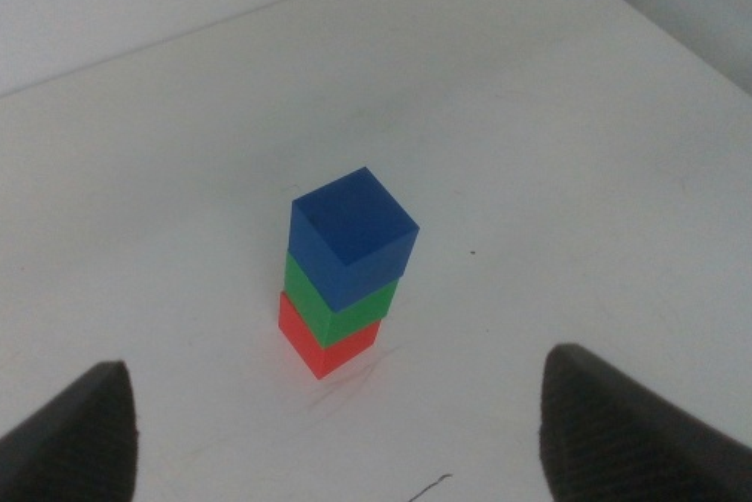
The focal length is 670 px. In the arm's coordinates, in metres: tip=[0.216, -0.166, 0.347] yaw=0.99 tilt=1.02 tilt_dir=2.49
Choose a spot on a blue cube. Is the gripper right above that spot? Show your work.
Blue cube: pixel (355, 231)
Going straight down, the gripper lands: below the image
Gap right in the image ~ 0.031 m
Gap up in the image ~ 0.166 m
Image right, in the arm's axes = (cos(yaw), sin(yaw)) = (cos(0.99), sin(0.99)) = (0.549, 0.836)
Image up, in the arm's axes = (-sin(yaw), cos(yaw)) = (-0.836, 0.549)
Move = gap right * image right + gap up * image up = 0.031 * (0.549, 0.836) + 0.166 * (-0.836, 0.549) = (-0.122, 0.117) m
Goal = tip + move = (0.216, -0.166) + (-0.122, 0.117) = (0.094, -0.049) m
Length of the move = sqrt((-0.122)**2 + 0.117**2) = 0.169 m
Lined up (within 0.02 m)? 0.169 >= 0.02, so no
